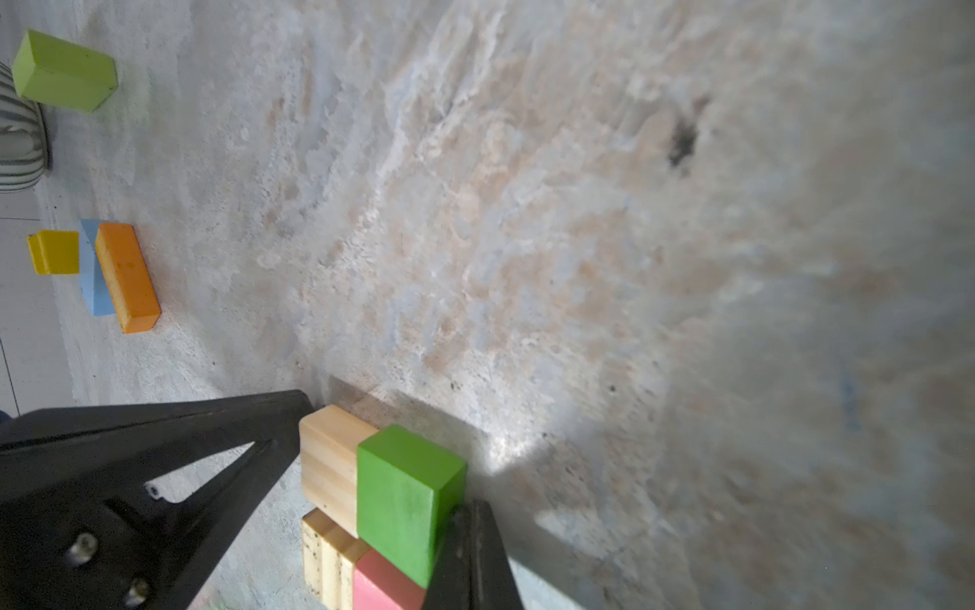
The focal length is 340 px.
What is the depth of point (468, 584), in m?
0.07
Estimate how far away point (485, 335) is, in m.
0.09
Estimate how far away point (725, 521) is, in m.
0.07
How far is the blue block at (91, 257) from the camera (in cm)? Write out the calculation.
Actual size ≈ 6.4 cm
Endpoints: (87, 219), (99, 315)
Size in pixels = √((99 − 87)² + (315 − 219)²) = 97 px
Distance from the camera = focal length × actual size ÷ size in pixels = 340 × 6.4 ÷ 97 = 22.4 cm
